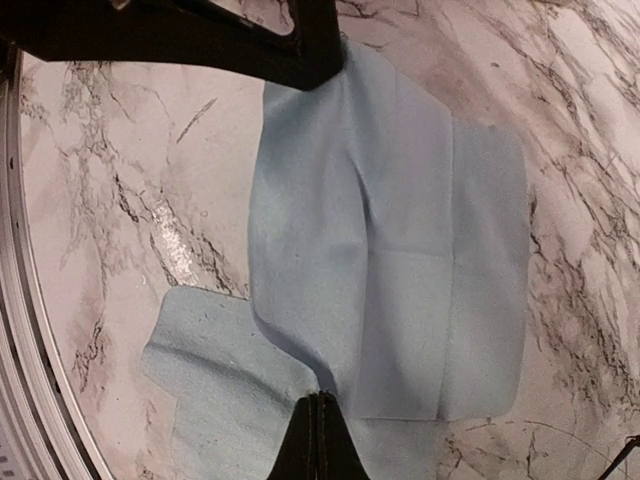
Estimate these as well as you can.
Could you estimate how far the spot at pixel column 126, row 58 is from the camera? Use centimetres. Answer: About 5.8 centimeters
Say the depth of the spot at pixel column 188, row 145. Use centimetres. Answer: About 15.5 centimeters
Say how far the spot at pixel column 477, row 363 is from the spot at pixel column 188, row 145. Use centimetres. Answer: About 16.5 centimeters
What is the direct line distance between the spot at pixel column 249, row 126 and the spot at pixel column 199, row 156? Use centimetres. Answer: About 2.7 centimeters
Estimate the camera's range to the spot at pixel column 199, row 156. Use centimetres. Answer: About 15.4 centimeters
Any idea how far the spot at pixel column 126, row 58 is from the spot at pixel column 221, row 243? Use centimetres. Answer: About 9.6 centimeters
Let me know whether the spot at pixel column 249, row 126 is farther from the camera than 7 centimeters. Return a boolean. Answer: True
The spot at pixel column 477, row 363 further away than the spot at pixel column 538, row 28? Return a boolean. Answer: False
